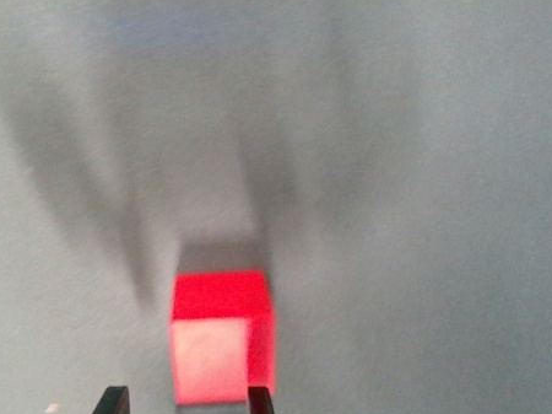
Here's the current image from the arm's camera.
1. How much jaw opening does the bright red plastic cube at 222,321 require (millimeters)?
34 mm
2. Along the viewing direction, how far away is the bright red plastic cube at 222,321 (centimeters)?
15.4 cm
